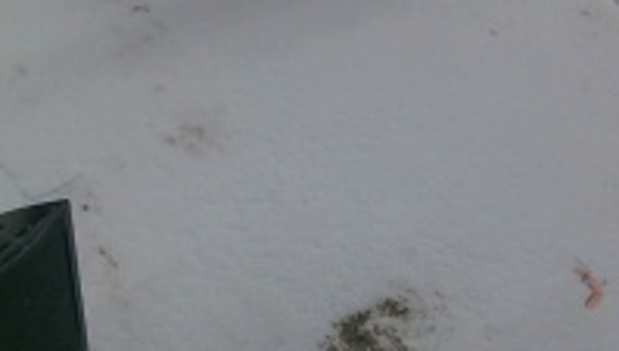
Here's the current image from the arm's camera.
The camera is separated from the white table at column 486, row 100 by 8 inches.
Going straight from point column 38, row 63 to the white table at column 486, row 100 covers 5 inches.
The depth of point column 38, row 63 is 8 inches.
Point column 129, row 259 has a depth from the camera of 6 inches.
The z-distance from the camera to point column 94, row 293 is 6 inches.
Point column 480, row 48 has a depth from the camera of 9 inches.
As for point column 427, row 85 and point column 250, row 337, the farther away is point column 427, row 85.
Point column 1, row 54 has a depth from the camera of 8 inches.
